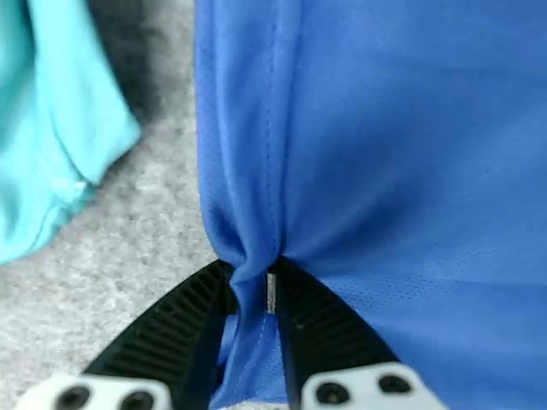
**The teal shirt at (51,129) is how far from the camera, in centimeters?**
7.4 cm

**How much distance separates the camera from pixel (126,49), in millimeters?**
80 mm

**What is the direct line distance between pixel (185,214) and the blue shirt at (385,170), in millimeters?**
52 mm

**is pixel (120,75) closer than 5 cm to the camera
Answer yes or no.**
No

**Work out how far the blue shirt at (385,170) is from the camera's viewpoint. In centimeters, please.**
9.3 cm

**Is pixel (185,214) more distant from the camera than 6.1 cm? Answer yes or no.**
Yes

